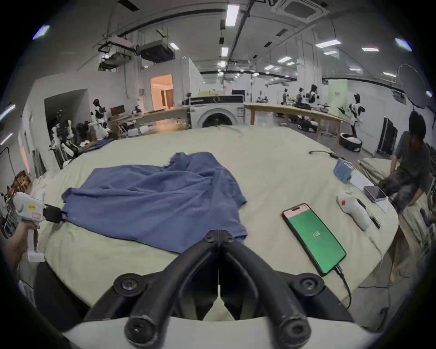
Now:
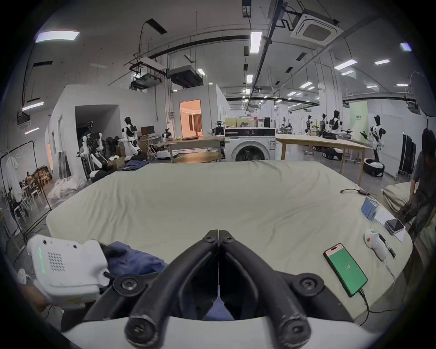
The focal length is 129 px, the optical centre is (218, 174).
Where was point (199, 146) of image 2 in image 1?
[166, 117]
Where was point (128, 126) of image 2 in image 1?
[97, 108]
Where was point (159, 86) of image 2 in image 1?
[128, 64]
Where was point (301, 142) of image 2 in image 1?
[271, 109]
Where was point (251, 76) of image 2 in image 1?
[226, 49]
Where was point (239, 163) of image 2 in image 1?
[202, 129]
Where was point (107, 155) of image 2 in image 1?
[78, 142]
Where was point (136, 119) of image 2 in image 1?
[106, 100]
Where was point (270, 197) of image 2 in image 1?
[225, 155]
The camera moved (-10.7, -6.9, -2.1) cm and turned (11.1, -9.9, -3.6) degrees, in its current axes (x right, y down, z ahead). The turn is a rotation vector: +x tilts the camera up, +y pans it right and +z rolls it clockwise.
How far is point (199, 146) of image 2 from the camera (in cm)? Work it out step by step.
Same point in image 1: (166, 117)
Lens distortion: too large to triangulate
Estimated depth ≈ 160.9 cm
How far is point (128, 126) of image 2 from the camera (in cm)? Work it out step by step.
Same point in image 1: (97, 108)
Lens distortion: too large to triangulate
Estimated depth ≈ 301.1 cm
